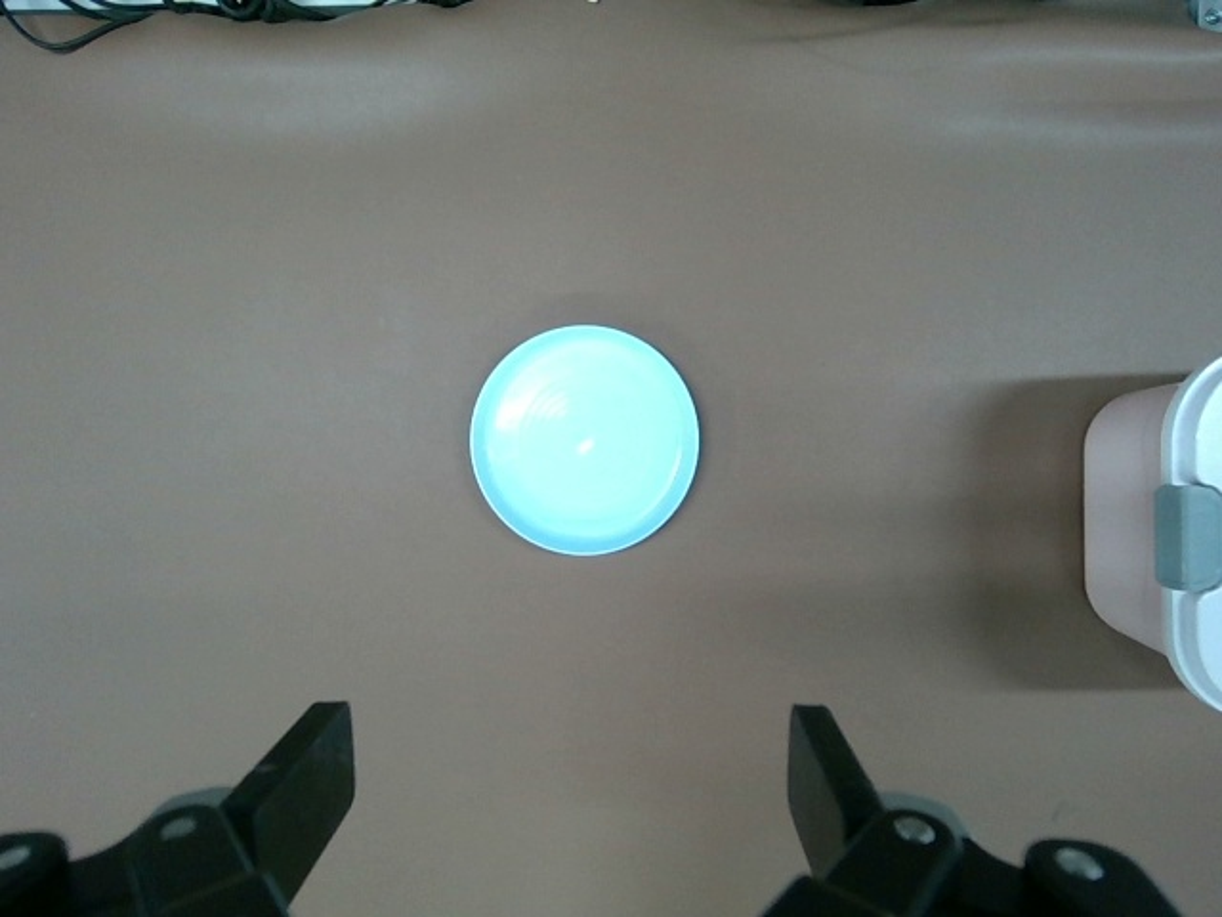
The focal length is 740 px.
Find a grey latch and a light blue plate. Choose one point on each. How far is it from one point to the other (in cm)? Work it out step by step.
Grey latch: pixel (1186, 511), depth ≈ 44.5 cm
Light blue plate: pixel (583, 421), depth ≈ 61.0 cm
Difference in the image plane ≈ 37.9 cm
Depth difference = 61.0 − 44.5 = 16.5 cm
Straight-line distance = √(difference in the image plane² + depth difference²) = √(37.9² + 16.5²) = 41.3 cm
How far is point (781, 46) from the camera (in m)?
0.604
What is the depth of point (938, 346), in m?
0.605
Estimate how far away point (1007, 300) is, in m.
0.602
